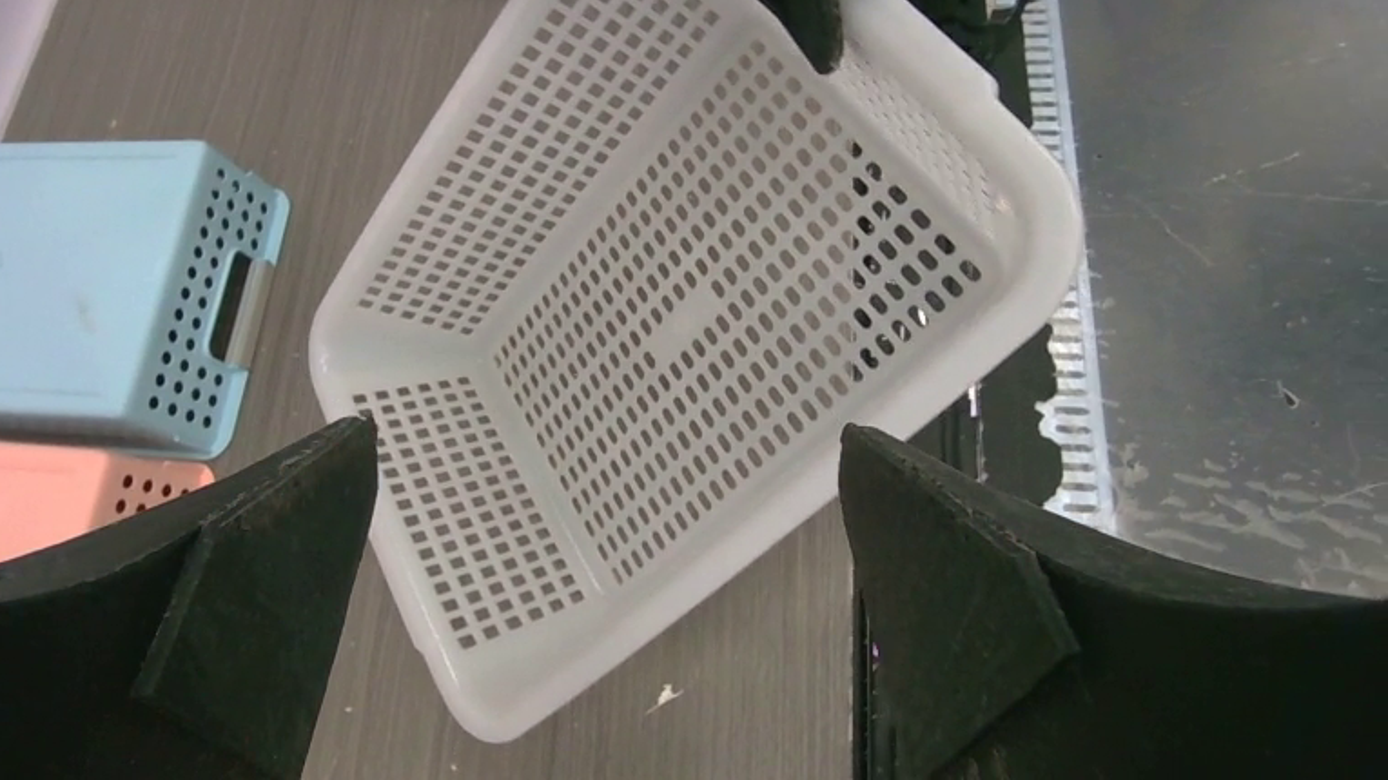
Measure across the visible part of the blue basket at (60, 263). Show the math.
True size ≈ 20.1 cm
Edges: (45, 438), (76, 144)
Size in the image = √((76 − 45)² + (438 − 144)²) = 296 px
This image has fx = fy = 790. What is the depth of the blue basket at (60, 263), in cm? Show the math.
Depth = focal length × true size ÷ size in the image = 790 × 20.1 ÷ 296 = 53.6 cm
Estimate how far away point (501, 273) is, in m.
0.440
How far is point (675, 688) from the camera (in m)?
0.433
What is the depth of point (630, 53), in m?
0.369
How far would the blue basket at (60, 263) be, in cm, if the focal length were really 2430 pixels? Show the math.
Depth = focal length × true size ÷ size in the image = 2430 × 20.1 ÷ 296 = 165.0 cm
